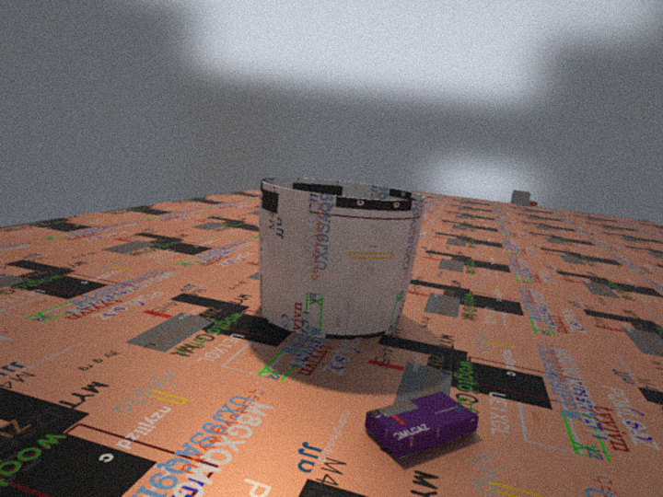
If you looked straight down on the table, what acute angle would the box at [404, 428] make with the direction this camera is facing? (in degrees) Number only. 56
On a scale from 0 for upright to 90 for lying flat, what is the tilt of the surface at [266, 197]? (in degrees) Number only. 0
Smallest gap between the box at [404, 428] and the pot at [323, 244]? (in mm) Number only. 92
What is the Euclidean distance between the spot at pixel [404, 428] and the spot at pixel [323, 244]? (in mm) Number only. 139
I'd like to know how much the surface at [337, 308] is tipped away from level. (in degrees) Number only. 84
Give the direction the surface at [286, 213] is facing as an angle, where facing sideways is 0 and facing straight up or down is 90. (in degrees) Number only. 1
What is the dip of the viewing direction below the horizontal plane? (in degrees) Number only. 13
